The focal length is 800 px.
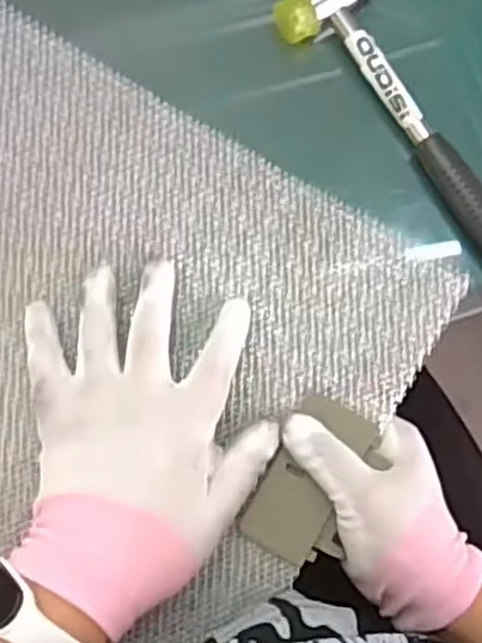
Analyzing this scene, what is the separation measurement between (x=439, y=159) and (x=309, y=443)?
171mm

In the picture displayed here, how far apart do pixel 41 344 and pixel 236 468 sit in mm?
120

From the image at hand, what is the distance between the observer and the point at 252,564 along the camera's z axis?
0.424 meters

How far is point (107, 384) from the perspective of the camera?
0.409 m

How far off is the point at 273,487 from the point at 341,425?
0.163ft

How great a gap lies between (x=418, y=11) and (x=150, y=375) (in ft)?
2.771

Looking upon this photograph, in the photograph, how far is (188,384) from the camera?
1.346 ft

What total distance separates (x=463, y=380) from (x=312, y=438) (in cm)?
84.6

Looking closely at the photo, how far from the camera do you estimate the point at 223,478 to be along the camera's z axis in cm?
40.2

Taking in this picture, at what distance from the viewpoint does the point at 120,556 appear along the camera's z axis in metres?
0.368

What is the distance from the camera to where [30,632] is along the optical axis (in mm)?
348

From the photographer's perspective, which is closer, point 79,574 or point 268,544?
point 79,574

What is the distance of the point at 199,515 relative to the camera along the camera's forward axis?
1.268 ft

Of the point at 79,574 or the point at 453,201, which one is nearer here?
the point at 79,574

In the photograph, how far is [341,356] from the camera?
437 mm

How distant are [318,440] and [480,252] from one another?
14.1 centimetres

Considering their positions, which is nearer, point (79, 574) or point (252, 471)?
point (79, 574)

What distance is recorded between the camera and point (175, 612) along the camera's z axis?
16.39 inches

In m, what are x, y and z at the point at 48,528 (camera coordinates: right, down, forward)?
(-0.091, 0.099, 0.386)

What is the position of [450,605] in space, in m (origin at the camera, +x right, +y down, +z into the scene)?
(0.104, 0.141, 0.387)

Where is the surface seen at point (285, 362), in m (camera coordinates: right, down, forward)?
(0.025, 0.023, 0.436)
